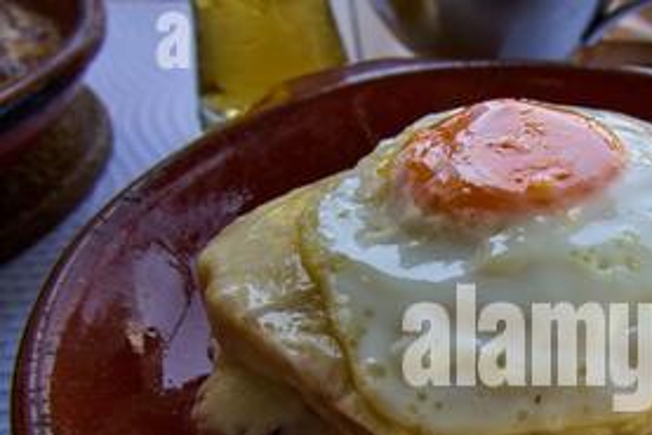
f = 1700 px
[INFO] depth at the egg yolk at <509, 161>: 0.329 meters
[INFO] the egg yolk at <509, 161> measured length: 0.044 meters
